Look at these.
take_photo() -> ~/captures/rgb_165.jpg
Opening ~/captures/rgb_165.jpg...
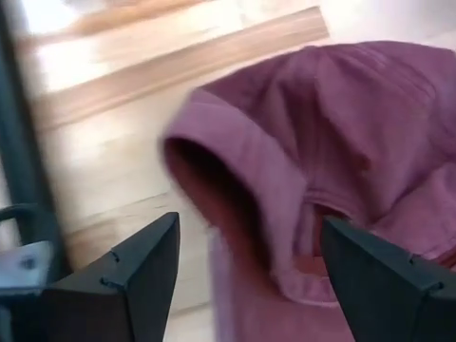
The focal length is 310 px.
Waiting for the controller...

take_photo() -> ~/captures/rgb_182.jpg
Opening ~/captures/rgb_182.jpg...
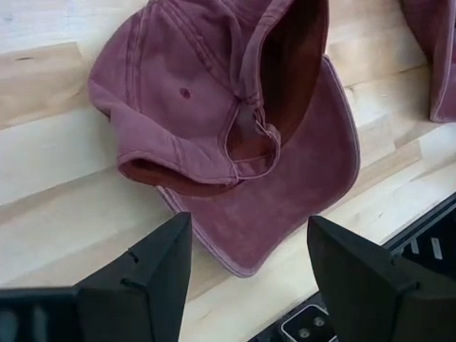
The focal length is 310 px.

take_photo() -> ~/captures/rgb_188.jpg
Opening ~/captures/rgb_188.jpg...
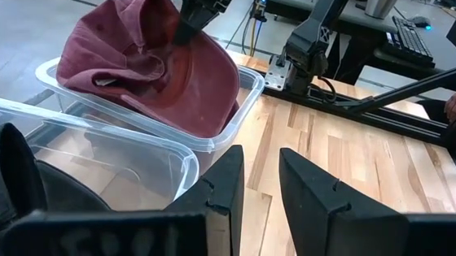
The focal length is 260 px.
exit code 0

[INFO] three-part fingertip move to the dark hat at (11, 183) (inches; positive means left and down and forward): (9.1, 3.7, 4.5)
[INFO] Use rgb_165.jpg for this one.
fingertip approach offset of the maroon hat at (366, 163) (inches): 2.1
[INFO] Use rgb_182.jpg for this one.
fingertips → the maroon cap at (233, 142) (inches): 6.2
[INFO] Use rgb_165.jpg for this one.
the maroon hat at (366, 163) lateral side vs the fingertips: right
